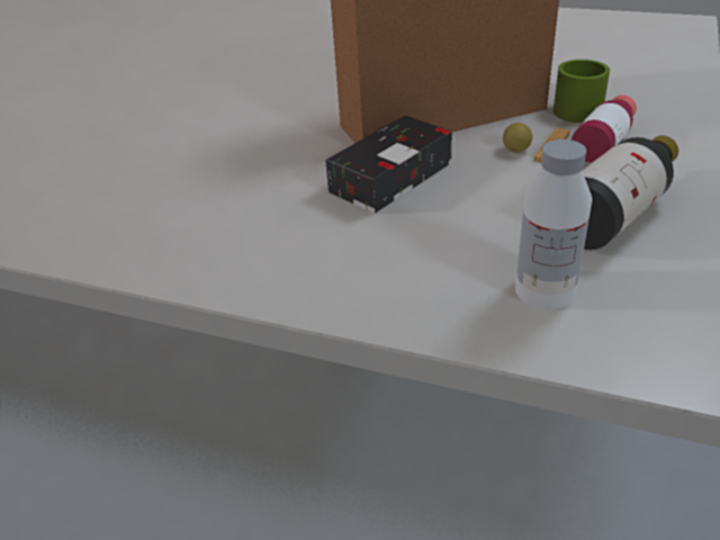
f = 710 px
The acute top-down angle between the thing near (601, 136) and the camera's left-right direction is 55°.
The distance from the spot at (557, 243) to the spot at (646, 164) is 161 mm.
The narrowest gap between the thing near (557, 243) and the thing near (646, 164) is 44 mm.
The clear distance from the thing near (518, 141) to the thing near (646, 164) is 95 mm.
